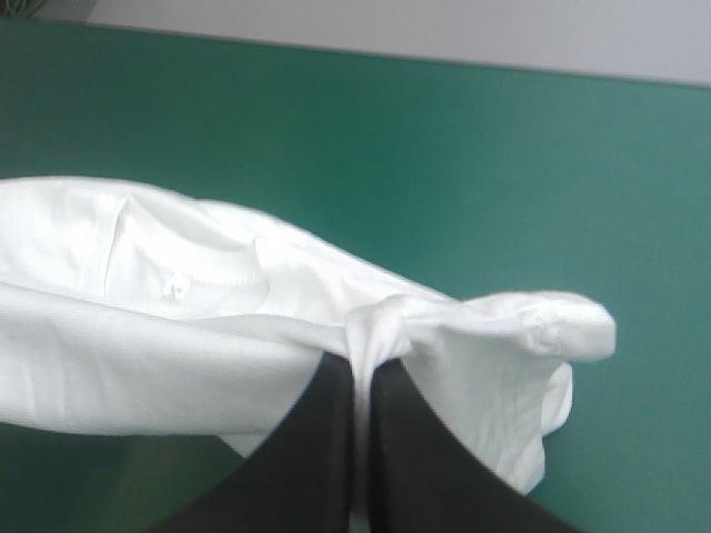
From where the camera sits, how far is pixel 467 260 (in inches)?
13.58

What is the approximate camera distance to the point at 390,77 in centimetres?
41.7

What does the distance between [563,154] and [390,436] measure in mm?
311

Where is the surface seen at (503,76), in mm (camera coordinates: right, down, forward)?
(105, -116, 390)

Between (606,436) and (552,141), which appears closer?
(606,436)

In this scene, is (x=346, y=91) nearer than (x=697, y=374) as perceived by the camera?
No

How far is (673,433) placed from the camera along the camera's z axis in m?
0.277

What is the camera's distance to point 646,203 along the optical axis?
12.82 inches

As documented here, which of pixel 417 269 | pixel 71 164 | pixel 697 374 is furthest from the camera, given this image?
pixel 71 164

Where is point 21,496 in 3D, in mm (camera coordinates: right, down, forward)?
(-213, 164, 354)

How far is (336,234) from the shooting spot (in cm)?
37.8

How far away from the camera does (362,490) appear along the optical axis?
0.107m

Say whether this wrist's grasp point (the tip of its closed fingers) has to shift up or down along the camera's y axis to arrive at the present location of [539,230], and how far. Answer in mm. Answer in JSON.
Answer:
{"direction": "up", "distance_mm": 39}

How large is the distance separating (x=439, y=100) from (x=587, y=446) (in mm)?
244

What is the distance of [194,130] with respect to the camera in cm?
44.4

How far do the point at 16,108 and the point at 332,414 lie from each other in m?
0.549

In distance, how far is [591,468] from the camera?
0.926 ft

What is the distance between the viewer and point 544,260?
0.331 metres

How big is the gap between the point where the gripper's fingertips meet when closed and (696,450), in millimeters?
234

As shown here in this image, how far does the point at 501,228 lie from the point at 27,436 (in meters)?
0.344

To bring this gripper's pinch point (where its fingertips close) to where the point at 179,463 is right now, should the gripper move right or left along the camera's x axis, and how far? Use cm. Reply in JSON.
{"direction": "left", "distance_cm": 10.8}

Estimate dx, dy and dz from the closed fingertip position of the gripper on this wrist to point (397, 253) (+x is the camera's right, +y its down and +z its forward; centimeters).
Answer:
(2.7, -2.4, 23.8)

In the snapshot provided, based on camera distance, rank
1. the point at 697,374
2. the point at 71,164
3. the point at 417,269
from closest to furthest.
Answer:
the point at 697,374 < the point at 417,269 < the point at 71,164

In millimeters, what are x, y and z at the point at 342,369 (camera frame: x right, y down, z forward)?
(-2, 24, 104)

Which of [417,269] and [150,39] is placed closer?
[417,269]

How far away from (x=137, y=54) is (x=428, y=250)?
1.091ft

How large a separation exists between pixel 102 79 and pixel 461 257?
0.366 meters
